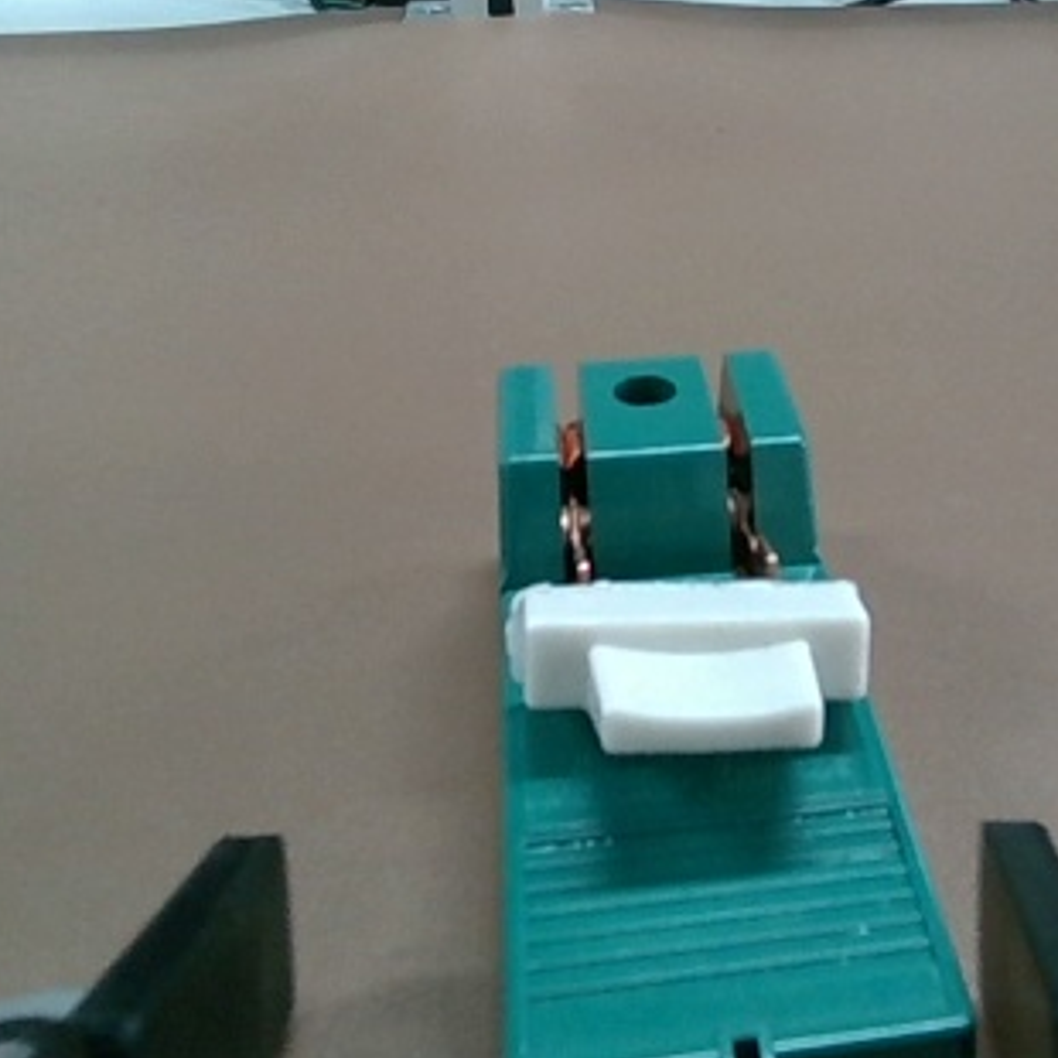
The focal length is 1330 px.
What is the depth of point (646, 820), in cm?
13.3
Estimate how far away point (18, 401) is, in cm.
27.0
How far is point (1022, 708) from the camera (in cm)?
19.2
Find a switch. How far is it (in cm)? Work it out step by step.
Location: (701, 848)
Opposite edges: (504, 764), (893, 762)
Size in the image = √((893 − 504)² + (764 − 762)²) = 389 px
Actual size ≈ 4.1 cm
Depth = focal length × actual size ÷ size in the image = 1330 × 4.1 ÷ 389 = 14.0 cm
